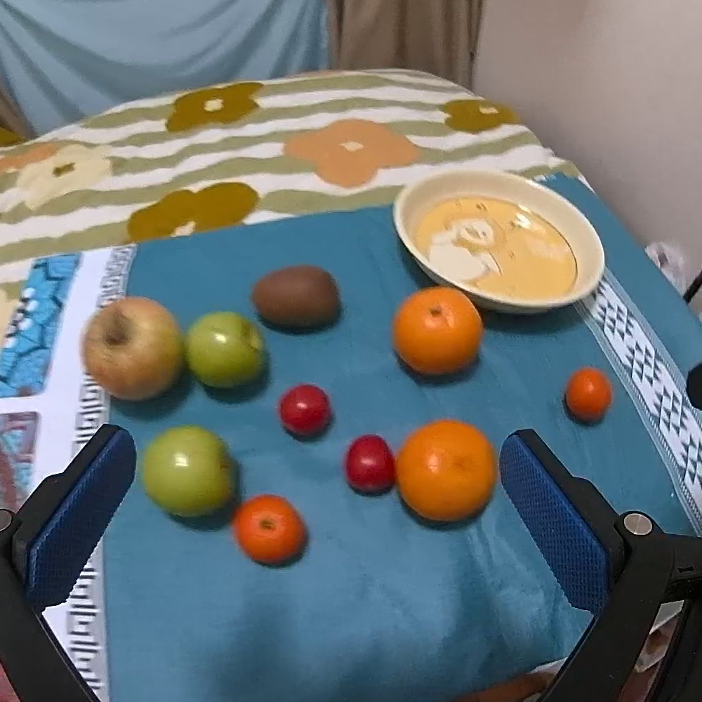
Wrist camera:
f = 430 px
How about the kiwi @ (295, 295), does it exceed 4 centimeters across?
yes

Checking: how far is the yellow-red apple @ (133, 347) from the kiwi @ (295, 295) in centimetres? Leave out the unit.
12.1

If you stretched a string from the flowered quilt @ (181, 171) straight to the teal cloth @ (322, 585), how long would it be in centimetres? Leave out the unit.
86.2

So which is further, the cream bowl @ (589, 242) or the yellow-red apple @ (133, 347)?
cream bowl

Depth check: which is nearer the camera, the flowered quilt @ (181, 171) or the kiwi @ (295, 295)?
kiwi

